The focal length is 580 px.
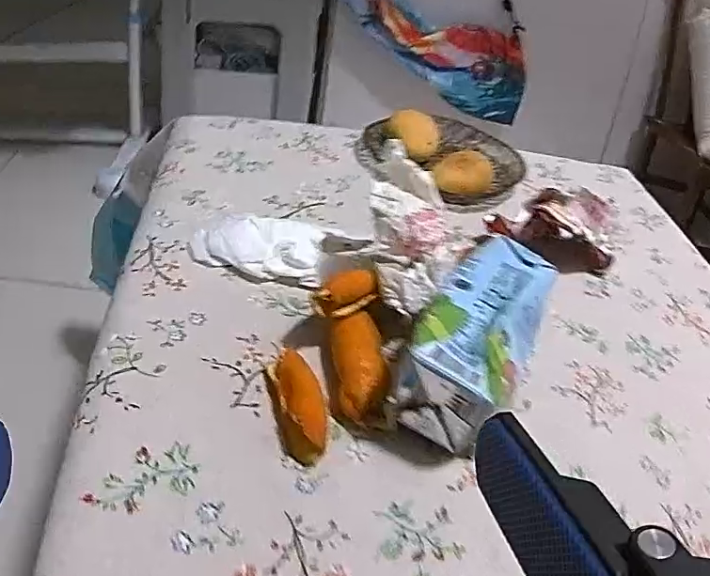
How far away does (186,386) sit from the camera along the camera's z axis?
0.274 m

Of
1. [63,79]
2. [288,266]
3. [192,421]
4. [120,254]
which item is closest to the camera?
[192,421]

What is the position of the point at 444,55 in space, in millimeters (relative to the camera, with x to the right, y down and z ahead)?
(215, -510, 1217)

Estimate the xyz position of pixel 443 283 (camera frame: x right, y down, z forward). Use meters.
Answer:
(0.047, -0.002, 0.304)

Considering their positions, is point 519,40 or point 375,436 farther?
point 519,40

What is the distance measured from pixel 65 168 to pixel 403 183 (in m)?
1.169

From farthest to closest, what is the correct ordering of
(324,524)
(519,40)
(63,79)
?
(63,79) > (519,40) > (324,524)

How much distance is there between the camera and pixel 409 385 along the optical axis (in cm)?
25.4

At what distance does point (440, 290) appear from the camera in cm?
29.6

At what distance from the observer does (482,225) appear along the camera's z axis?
46.1 cm

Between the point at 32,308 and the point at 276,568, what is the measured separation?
0.838 m

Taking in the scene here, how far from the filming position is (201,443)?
25.1cm

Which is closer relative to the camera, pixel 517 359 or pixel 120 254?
pixel 517 359

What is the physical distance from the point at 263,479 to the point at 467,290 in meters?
0.138

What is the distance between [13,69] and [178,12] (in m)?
0.593

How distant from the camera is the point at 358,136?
53.6 cm

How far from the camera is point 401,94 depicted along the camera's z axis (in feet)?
4.328

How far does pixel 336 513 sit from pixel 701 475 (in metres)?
0.218

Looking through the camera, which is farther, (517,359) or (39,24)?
(39,24)

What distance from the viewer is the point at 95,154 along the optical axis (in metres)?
1.305

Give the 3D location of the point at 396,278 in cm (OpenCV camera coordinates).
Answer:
(2.3, -0.5, 31.7)

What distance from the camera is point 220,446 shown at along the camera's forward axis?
0.826 ft

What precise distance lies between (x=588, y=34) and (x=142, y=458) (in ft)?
4.654
